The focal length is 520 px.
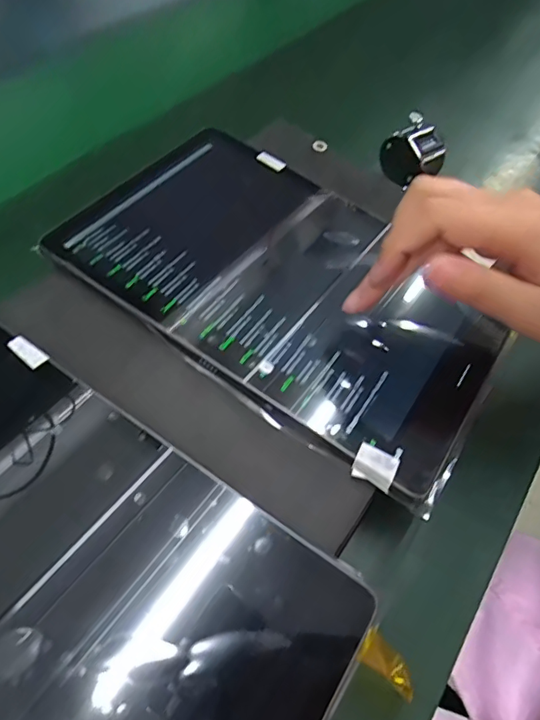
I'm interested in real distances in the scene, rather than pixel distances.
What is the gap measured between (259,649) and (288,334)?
154 mm

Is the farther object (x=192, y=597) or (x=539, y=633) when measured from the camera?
(x=539, y=633)

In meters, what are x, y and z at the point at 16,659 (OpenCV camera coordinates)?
(-0.092, 0.108, 0.188)

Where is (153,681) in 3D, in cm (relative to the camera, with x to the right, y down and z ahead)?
(-4.3, 11.7, 19.0)

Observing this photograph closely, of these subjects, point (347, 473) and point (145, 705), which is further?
point (347, 473)

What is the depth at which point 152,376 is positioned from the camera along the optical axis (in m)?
0.265

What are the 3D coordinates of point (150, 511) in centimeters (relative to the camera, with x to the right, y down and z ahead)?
(-5.2, 6.5, 22.5)

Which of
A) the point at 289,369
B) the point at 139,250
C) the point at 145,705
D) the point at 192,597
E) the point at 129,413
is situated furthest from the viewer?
the point at 139,250

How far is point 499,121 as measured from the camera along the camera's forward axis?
1.616 feet

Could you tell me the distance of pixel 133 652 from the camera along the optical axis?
194 millimetres

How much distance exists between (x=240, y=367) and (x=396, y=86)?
63.2 cm

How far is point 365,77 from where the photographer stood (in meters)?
0.816

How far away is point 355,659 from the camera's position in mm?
209

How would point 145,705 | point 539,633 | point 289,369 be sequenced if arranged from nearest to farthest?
point 145,705, point 289,369, point 539,633

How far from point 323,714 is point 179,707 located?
0.053m

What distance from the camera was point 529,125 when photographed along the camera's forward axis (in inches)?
19.95

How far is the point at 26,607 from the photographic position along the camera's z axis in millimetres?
196

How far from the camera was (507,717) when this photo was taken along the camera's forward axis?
0.306 metres

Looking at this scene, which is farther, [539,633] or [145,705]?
[539,633]

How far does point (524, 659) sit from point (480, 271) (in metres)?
0.266

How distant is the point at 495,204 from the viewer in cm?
22.6

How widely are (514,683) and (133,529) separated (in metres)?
0.267

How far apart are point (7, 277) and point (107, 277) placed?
205 mm
